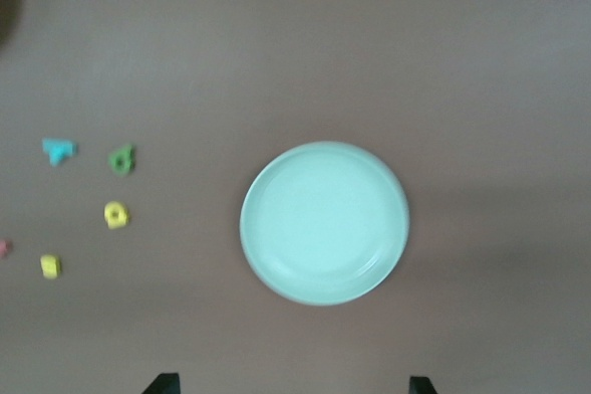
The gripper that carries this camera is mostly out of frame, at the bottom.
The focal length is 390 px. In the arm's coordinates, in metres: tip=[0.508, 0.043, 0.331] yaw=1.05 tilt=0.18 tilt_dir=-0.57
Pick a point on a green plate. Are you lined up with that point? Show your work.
Green plate: at (323, 222)
Spot straight below the gripper: (314, 214)
Offset right in the image ≈ 0.012 m
Offset up in the image ≈ -0.011 m
Image right, in the arm's axes = (cos(yaw), sin(yaw)) = (cos(1.05), sin(1.05)) = (0.498, 0.867)
Image up, in the arm's axes = (-sin(yaw), cos(yaw)) = (-0.867, 0.498)
Move = offset right * image right + offset up * image up = 0.012 * (0.498, 0.867) + (-0.011) * (-0.867, 0.498) = (0.016, 0.005) m
Target = tip + move = (0.508, 0.043) + (0.016, 0.005) = (0.524, 0.048) m
Distance to move = sqrt(0.016^2 + 0.005^2) = 0.017 m
Lined up (within 0.02 m)? 0.017 < 0.02, so yes
